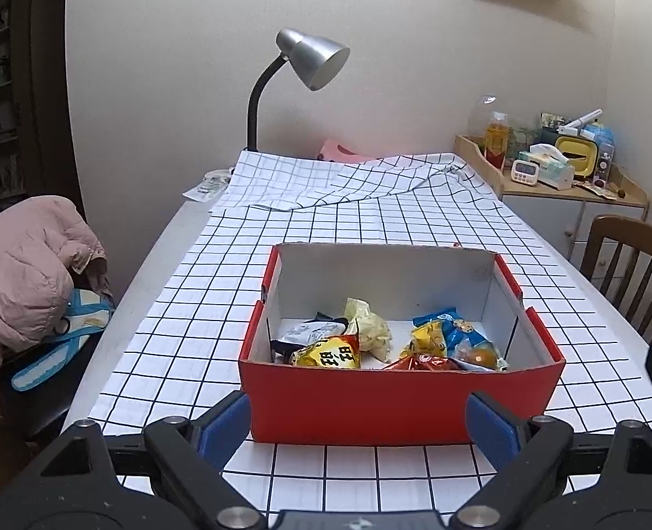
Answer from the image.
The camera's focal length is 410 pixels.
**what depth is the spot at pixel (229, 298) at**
579mm.

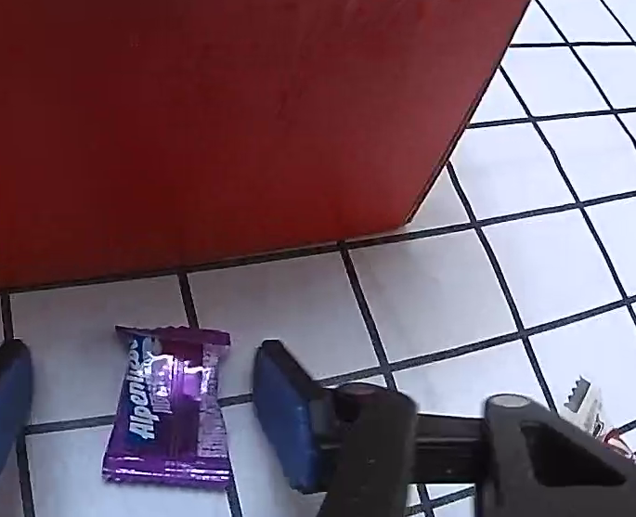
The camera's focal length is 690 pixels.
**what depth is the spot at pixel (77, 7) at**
88mm.

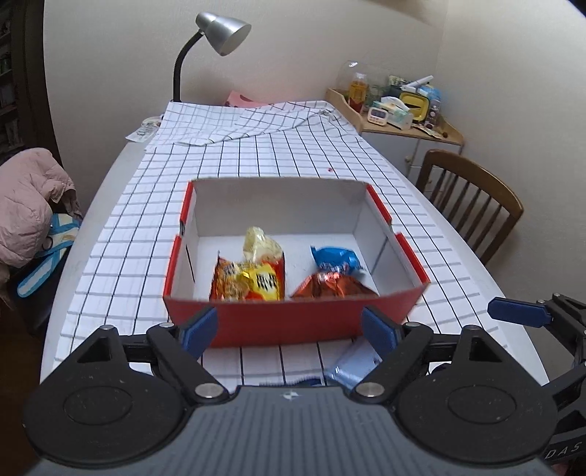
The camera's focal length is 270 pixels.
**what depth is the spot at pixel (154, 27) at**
694mm.

